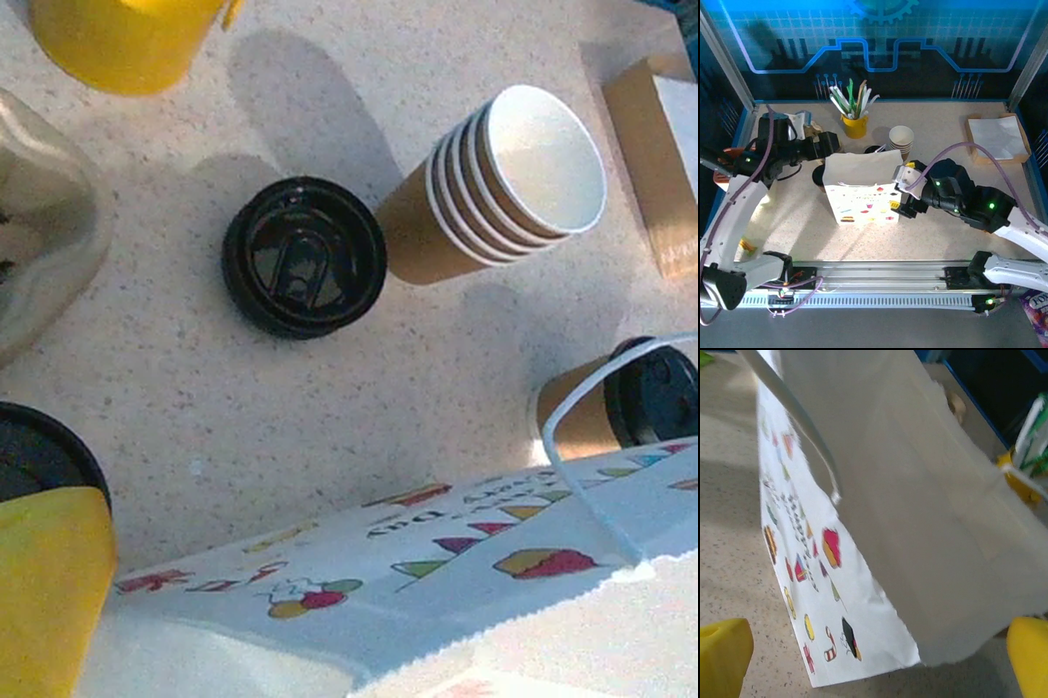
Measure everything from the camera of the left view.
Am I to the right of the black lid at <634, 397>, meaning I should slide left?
No
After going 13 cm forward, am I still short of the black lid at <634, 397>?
Yes
